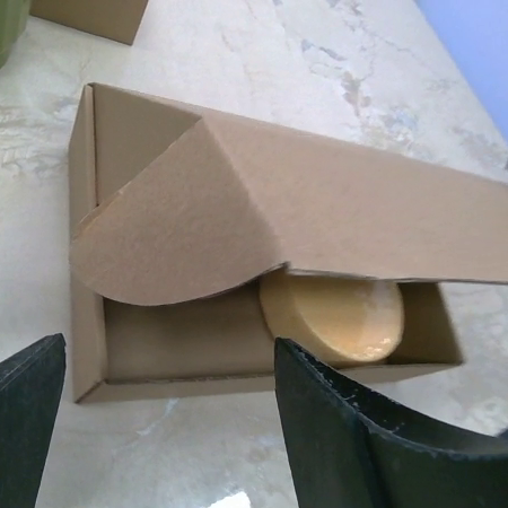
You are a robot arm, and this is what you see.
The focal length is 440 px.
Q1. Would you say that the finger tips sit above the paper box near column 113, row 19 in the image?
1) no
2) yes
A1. 1

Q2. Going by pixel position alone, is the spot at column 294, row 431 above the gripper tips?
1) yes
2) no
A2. 2

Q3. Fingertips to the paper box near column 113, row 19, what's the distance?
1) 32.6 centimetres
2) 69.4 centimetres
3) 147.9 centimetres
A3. 1

